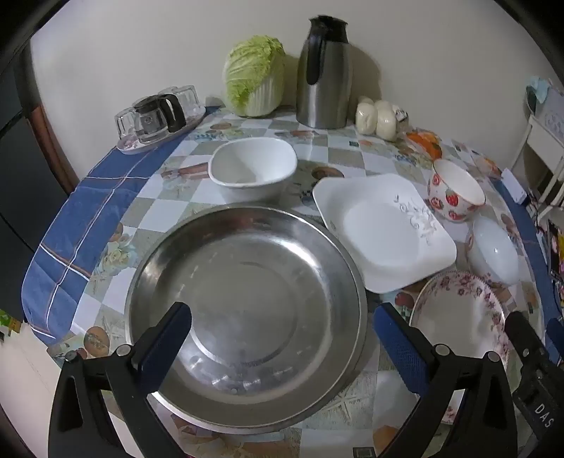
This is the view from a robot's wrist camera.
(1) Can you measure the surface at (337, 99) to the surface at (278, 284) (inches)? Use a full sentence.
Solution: The surface at (337, 99) and the surface at (278, 284) sit about 16.1 in from each other.
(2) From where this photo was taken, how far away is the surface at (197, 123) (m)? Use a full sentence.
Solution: The surface at (197, 123) is at a depth of 0.460 m.
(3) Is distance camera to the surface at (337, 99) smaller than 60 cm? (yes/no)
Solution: Yes.
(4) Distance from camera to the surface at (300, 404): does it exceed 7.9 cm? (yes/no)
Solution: Yes.
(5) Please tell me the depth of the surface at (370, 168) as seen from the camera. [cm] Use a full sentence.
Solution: Measured from the camera, the surface at (370, 168) is 34.2 cm away.
